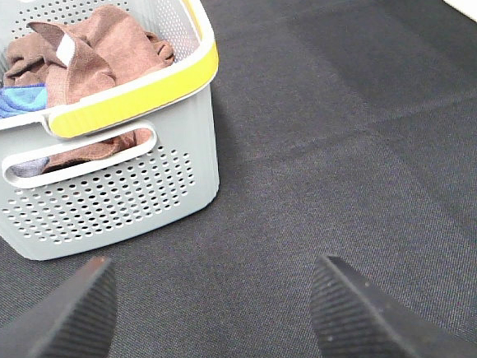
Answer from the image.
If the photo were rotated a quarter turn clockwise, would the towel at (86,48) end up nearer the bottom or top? top
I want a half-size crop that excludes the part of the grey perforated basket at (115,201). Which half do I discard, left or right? left
